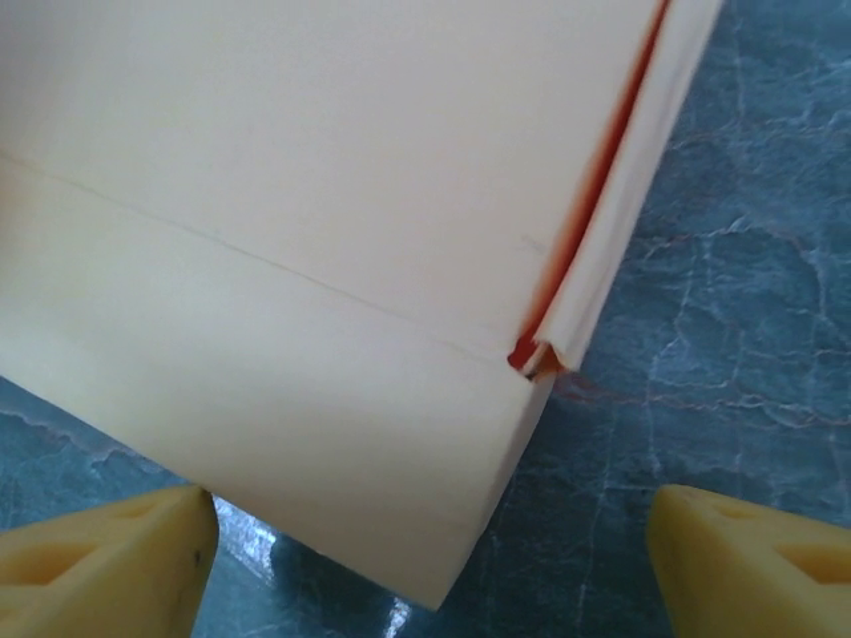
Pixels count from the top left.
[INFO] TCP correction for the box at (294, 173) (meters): 0.025 to the left; 0.054 up
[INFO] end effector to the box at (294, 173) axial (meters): 0.027
